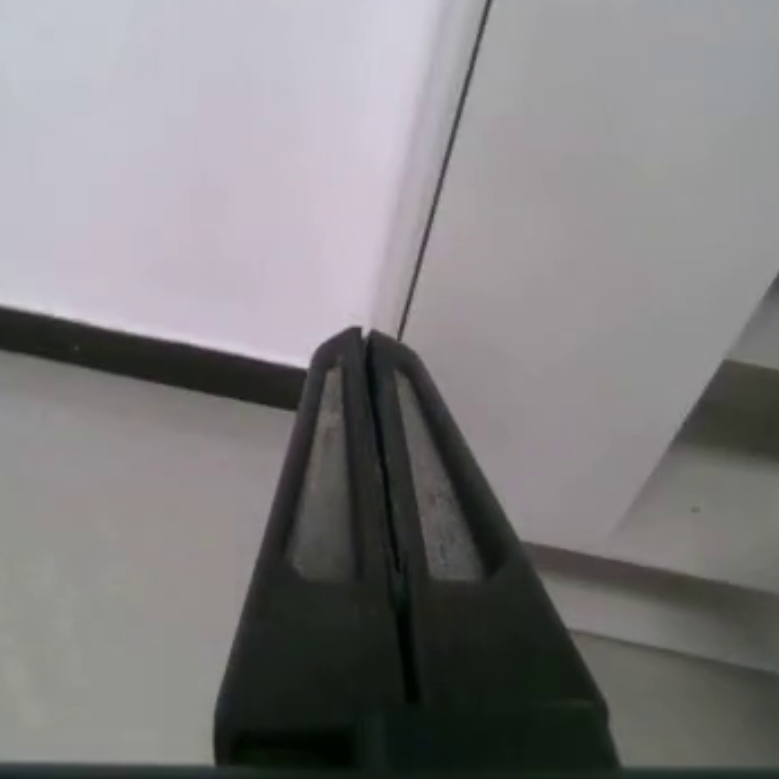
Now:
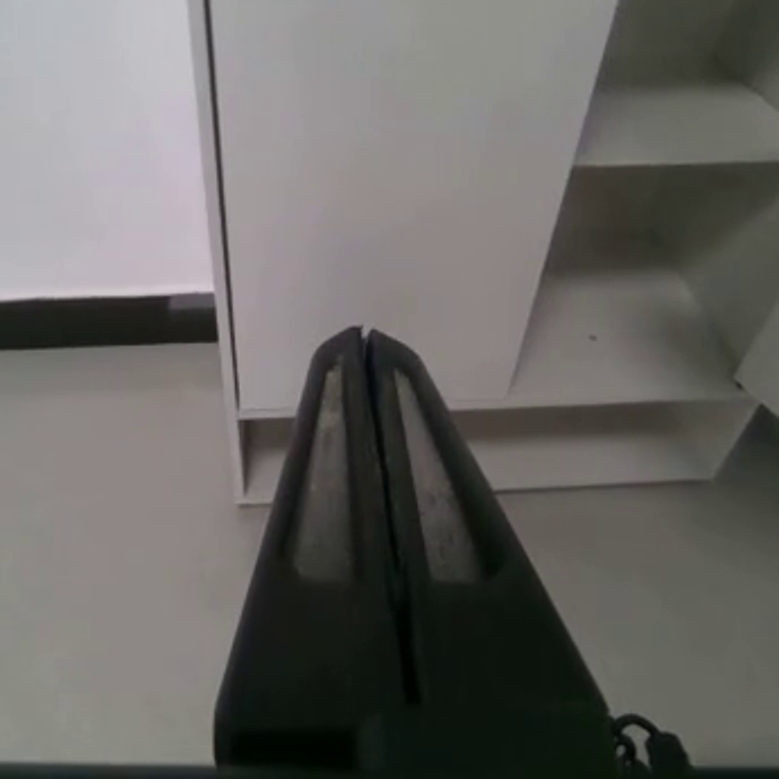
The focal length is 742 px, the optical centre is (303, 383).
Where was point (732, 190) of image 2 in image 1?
out of view
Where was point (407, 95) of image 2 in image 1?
[595, 280]
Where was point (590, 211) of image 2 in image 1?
[717, 387]
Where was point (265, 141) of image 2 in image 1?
[461, 288]
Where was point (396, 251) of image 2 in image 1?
[545, 402]
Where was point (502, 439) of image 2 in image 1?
[591, 583]
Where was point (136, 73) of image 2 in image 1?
[337, 178]
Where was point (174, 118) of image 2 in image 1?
[359, 222]
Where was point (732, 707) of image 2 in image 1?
out of view
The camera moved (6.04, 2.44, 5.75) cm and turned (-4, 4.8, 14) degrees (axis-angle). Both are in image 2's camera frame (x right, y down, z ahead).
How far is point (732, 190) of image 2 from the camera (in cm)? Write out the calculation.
Same point in image 1: out of view, so can't triangulate
Depth by eye ~ 58.8 cm
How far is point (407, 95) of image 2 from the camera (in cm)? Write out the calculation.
Same point in image 1: (595, 280)
Lens distortion: small
Without the rotation = (595, 280) rotated by (4, -4.8, -14) degrees = (491, 171)
Disparity in x = 491 - 407 = 84 px
Pixels from centre = 491 - 303 = 188 px
Depth = (focal length * move right - pixels from centre * move ahead) / disparity = (742 * 6.04 - 188 * 5.75) / 84 = (4481.68 - 1081) / 84 = 3400.68 / 84 = 40.5 cm
